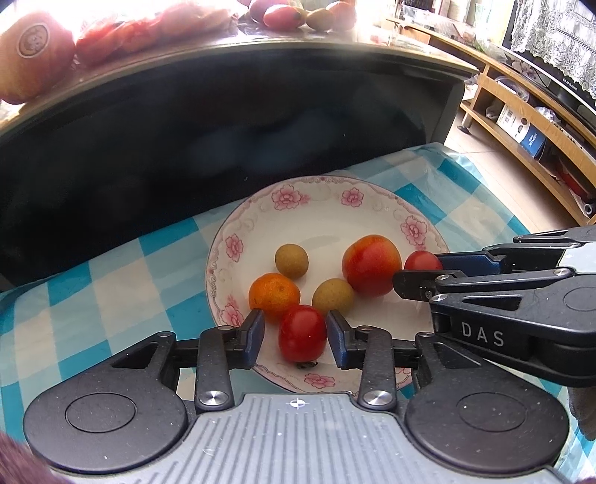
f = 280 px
Q: If a spotlight sweeping sideways lit the mandarin at (273, 292) first and then the red-yellow peach, which way was it moving, left or right?
A: right
Q: Supposing the image were spun a quarter turn four times, would the red-yellow peach lie to the right or left of the mandarin at (273, 292)?
A: right
